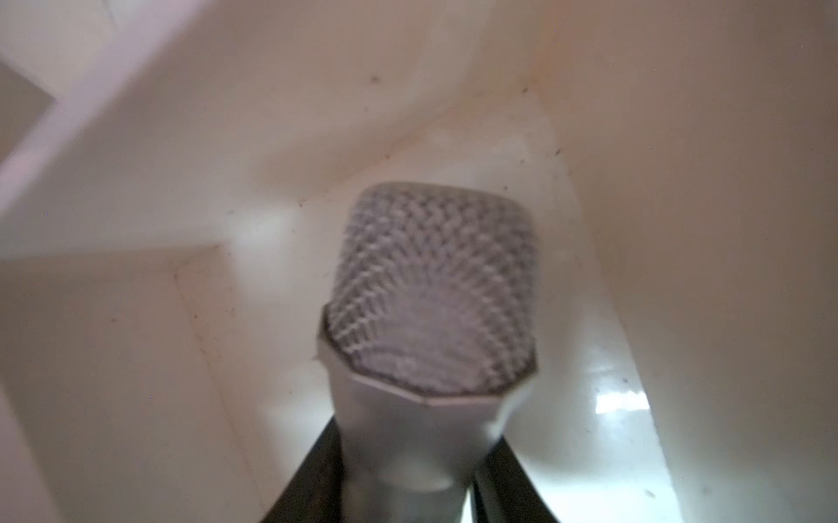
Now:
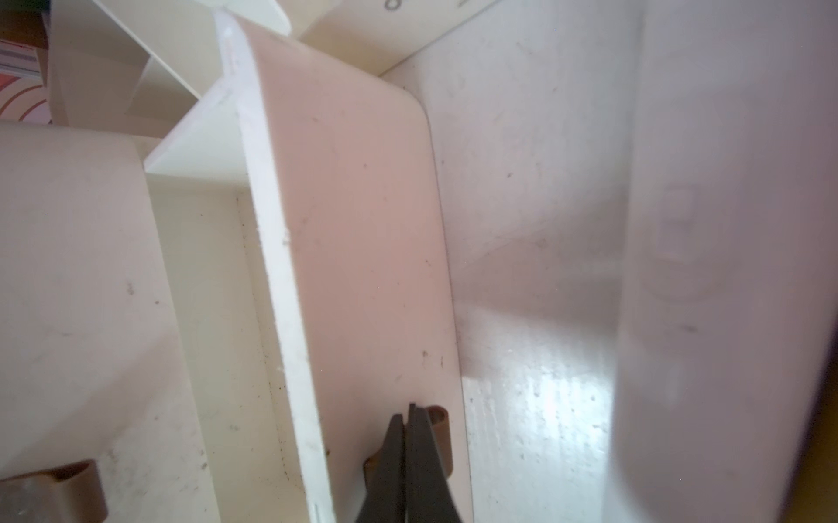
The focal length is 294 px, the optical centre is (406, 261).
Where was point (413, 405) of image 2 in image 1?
moved
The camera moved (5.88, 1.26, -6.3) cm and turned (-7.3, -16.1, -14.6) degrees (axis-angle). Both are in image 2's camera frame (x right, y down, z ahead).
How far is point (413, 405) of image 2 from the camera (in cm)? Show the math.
In image 1: it moved, so can't triangulate
Estimated depth: about 9.4 cm
